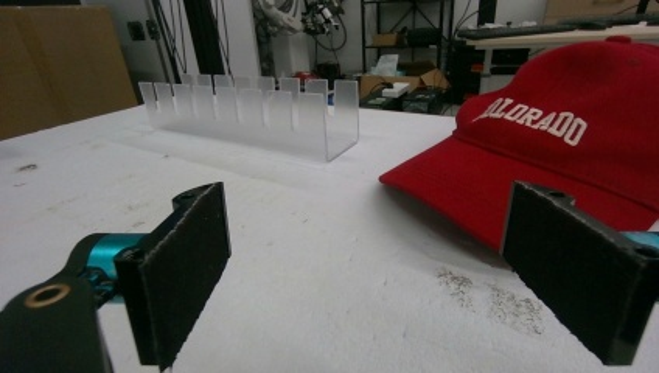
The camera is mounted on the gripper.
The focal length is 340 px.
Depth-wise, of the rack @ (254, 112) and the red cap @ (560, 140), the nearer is the red cap.
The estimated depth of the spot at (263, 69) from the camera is 319.1 cm.
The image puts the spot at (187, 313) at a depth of 7.6 cm.
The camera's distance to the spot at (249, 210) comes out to 26.1 cm.
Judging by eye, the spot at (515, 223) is 9.5 cm from the camera.
